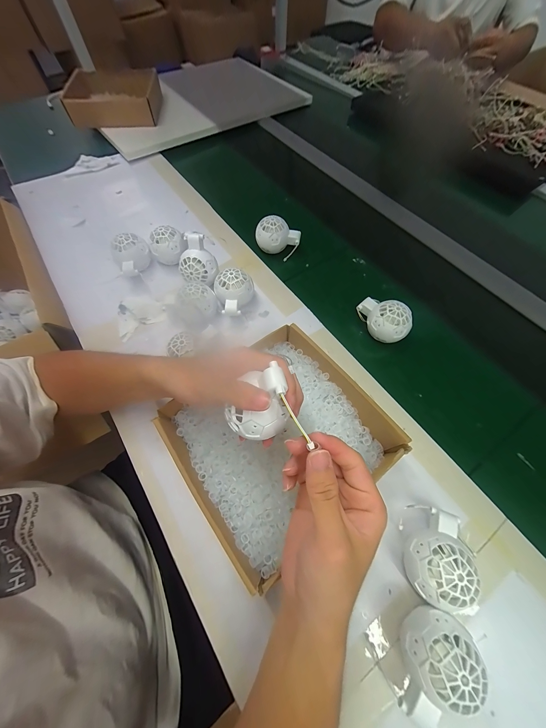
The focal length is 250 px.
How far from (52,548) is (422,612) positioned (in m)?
0.363

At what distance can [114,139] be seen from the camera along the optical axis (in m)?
0.675

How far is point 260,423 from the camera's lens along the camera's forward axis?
0.211m

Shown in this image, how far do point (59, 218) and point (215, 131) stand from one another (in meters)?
0.457

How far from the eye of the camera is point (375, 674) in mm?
241

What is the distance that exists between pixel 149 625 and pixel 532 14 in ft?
5.833

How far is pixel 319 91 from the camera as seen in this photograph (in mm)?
725

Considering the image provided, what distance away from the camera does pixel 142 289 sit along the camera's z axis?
442 mm

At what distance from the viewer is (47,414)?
0.303 m

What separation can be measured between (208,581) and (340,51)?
1468mm

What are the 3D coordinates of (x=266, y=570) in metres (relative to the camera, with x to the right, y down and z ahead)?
(-0.007, 0.199, 0.242)

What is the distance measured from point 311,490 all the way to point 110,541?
0.987 feet

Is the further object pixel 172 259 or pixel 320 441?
pixel 172 259

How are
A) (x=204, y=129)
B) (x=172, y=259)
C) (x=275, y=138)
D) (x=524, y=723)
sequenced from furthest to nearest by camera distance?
(x=275, y=138) → (x=204, y=129) → (x=172, y=259) → (x=524, y=723)

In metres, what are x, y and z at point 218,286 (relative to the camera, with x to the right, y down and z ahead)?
(-0.086, -0.121, 0.390)

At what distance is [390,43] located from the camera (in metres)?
0.897

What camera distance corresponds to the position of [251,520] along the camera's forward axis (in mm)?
252

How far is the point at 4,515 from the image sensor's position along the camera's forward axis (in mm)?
218

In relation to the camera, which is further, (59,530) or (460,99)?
(460,99)

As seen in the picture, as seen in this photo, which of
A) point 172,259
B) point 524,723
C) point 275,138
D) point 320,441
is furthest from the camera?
point 275,138

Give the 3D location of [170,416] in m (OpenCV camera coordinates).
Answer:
(-0.128, 0.066, 0.313)

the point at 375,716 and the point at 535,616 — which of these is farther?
the point at 535,616

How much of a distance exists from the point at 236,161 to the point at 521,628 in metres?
1.105
